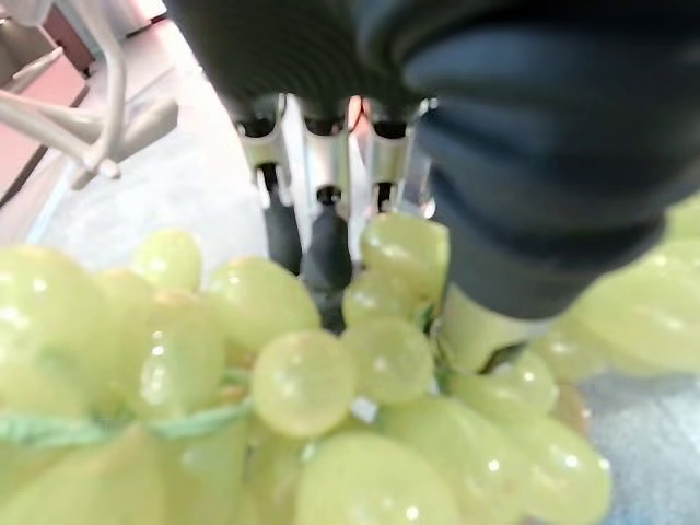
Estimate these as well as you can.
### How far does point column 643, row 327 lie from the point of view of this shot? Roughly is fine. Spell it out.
four inches

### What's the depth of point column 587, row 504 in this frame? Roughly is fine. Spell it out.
three inches

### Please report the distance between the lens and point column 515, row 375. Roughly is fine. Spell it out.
three inches

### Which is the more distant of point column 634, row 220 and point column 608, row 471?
point column 608, row 471

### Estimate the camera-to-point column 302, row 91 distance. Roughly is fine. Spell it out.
three inches

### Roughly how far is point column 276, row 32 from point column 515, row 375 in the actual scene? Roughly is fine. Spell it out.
four inches

